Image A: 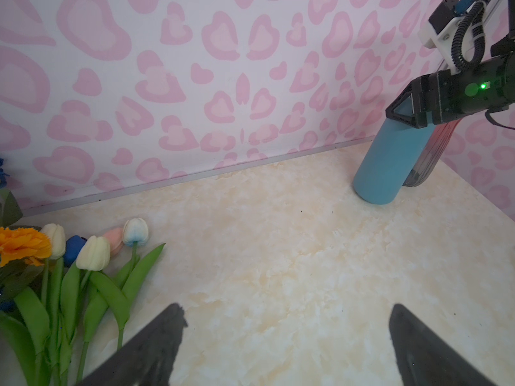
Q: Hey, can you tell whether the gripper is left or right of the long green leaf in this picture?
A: right
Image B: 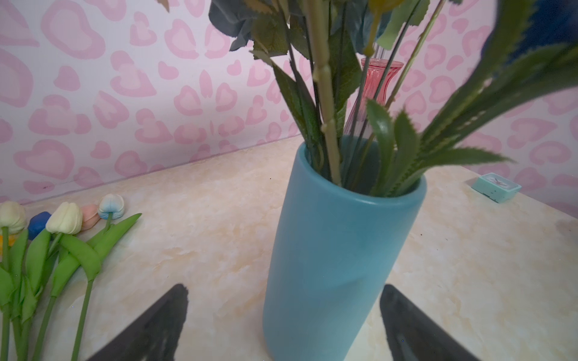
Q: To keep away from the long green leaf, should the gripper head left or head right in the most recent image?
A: left
